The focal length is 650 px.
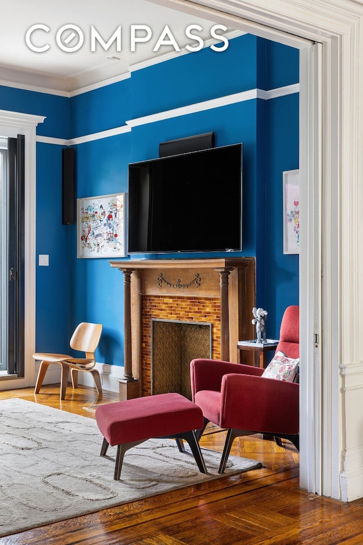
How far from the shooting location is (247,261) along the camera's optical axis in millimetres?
5012

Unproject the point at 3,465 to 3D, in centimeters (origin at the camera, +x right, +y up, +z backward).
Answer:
(-107, -116, -389)

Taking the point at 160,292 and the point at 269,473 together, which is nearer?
the point at 269,473

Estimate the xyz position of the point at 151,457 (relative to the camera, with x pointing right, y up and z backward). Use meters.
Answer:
(-0.19, -1.15, -4.05)

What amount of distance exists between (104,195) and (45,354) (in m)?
1.70

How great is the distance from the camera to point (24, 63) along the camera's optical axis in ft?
20.9

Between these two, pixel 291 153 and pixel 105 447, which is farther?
pixel 291 153

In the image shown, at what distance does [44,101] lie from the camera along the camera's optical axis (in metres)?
6.88

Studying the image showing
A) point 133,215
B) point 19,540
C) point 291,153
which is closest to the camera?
point 19,540

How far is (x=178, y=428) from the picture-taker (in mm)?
3635

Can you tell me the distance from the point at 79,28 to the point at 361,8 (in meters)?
2.80

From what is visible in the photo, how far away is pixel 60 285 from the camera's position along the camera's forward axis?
23.1 feet

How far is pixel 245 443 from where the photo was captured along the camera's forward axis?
4.48 meters

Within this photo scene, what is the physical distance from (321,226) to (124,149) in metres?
3.51

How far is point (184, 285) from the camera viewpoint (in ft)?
18.0

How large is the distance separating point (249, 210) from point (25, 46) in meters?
2.60

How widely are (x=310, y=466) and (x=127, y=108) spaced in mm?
4188

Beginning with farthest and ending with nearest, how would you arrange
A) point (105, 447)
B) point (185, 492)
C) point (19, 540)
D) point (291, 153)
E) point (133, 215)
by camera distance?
point (133, 215), point (291, 153), point (105, 447), point (185, 492), point (19, 540)

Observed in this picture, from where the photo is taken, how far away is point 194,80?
551cm

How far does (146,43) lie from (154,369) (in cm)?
286

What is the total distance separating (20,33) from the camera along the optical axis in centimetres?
553

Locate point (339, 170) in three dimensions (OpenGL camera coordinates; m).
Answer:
(0.79, 0.51, -3.24)
